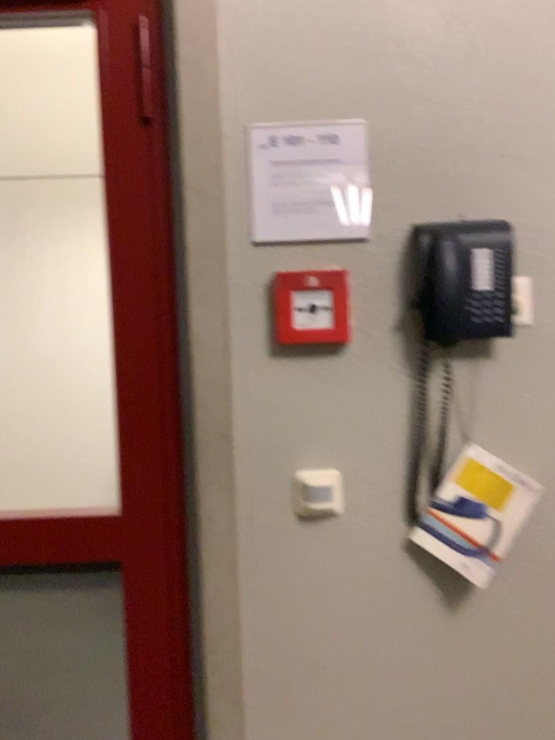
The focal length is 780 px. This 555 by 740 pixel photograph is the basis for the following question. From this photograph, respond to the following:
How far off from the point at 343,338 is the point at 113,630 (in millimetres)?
2514

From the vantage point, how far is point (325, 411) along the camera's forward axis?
4.82 ft

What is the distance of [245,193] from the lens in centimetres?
142

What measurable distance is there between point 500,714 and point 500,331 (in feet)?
2.42

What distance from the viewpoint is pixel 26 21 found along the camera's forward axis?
57.7 inches

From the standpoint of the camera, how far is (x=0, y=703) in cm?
293

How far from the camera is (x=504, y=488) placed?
144cm

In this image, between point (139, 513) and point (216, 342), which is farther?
point (139, 513)

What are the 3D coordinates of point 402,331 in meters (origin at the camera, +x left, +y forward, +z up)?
(-0.23, 1.45, 0.07)

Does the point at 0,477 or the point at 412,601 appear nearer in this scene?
the point at 412,601

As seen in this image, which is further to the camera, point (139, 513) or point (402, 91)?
point (139, 513)

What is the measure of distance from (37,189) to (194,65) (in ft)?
9.79

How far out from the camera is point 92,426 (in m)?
4.32

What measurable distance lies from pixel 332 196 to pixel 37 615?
2.97 metres

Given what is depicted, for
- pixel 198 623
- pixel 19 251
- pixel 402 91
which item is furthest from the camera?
pixel 19 251

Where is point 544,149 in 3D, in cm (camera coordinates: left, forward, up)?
(-49, 142, 40)

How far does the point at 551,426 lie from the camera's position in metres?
1.47

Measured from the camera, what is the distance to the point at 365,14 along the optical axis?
1388mm

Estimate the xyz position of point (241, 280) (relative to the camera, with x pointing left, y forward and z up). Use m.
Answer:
(0.07, 1.44, 0.16)

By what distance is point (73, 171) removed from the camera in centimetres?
411

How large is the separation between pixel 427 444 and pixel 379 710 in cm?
52

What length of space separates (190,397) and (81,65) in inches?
125

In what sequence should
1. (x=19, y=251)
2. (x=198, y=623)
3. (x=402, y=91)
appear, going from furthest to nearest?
(x=19, y=251) → (x=198, y=623) → (x=402, y=91)
